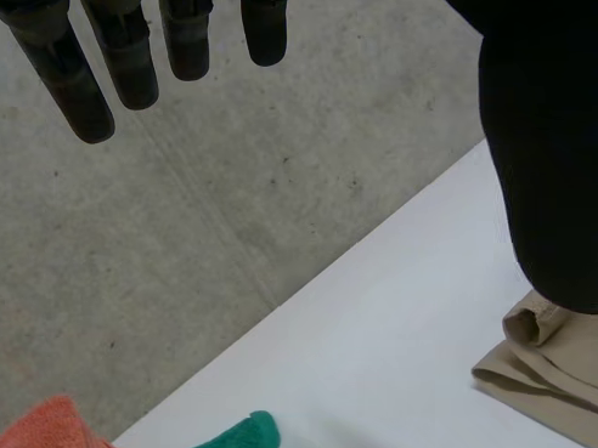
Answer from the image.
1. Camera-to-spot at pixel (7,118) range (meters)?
0.569m.
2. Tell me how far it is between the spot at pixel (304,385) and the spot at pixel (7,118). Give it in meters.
Approximately 0.475m.
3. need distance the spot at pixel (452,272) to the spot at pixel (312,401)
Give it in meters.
Approximately 0.181m.
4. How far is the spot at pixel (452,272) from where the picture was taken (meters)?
Estimated at 0.457m.
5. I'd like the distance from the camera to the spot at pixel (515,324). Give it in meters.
It's about 0.292m away.
